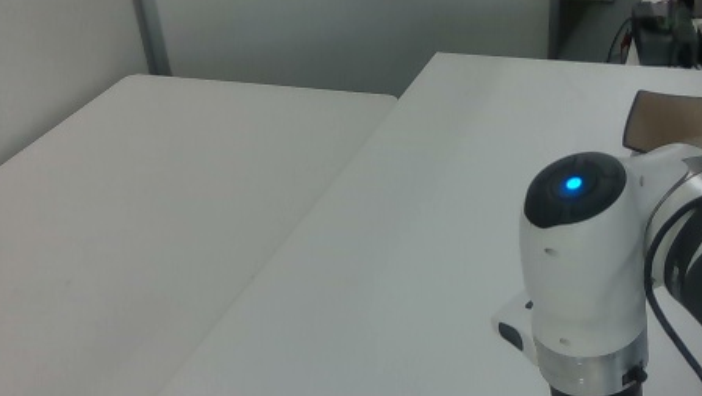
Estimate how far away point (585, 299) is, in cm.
66.3
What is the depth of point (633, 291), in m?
0.675
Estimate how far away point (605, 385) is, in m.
0.726
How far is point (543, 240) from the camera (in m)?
0.647
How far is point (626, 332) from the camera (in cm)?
69.8
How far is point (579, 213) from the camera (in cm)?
63.1
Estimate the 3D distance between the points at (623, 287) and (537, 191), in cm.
9.0
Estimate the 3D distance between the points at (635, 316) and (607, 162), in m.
0.122
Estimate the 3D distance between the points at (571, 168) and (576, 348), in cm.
13.4
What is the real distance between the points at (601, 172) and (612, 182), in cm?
1.2
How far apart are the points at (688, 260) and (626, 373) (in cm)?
11.3
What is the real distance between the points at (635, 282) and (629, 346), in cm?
5.8
